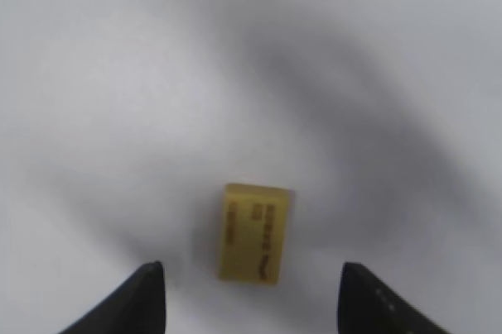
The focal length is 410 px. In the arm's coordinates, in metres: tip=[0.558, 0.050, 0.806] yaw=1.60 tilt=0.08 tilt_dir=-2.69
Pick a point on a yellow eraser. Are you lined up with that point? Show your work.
Yellow eraser: at (255, 210)
Spot straight below the gripper: (250, 256)
Error right in the picture ~ 0.001 m
Error up in the picture ~ 0.016 m
Picture right, in the arm's axes = (cos(yaw), sin(yaw)) = (cos(1.60), sin(1.60)) = (-0.029, 1.000)
Picture up, in the arm's axes = (-sin(yaw), cos(yaw)) = (-1.000, -0.029)
Move = error right * picture right + error up * picture up = 0.001 * (-0.029, 1.000) + 0.016 * (-1.000, -0.029) = (-0.016, 0.001) m
New position = tip + move = (0.558, 0.050) + (-0.016, 0.001) = (0.542, 0.051) m
Distance to move = sqrt((-0.016)**2 + 0.001**2) = 0.016 m
Lined up (within 0.02 m)? 0.016 < 0.02, so yes
